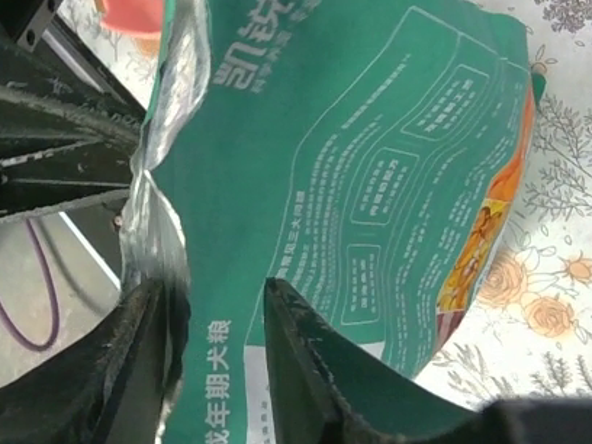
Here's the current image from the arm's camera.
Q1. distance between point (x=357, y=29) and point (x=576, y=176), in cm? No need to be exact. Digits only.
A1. 31

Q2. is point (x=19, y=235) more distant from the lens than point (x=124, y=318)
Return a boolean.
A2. True

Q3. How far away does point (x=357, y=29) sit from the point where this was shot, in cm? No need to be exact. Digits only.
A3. 18

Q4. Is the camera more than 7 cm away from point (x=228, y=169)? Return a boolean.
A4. True

